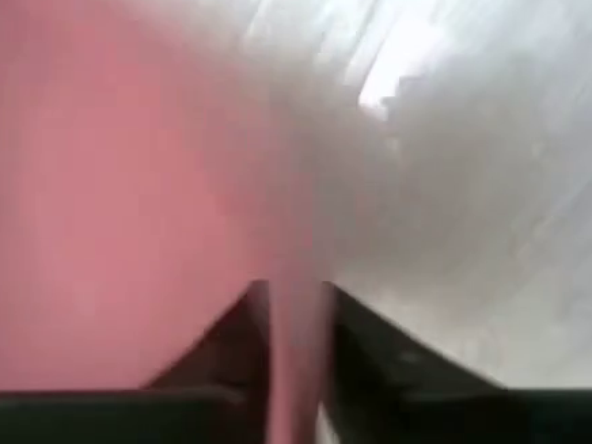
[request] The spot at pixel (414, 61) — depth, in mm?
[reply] around 107 mm
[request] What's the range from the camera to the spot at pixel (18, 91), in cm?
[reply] around 13 cm
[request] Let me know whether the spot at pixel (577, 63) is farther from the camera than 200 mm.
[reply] no
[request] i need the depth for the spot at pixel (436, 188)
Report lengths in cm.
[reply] around 11 cm
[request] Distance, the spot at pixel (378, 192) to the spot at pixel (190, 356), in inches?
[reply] around 3 in
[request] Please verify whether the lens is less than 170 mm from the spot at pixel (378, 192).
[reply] yes
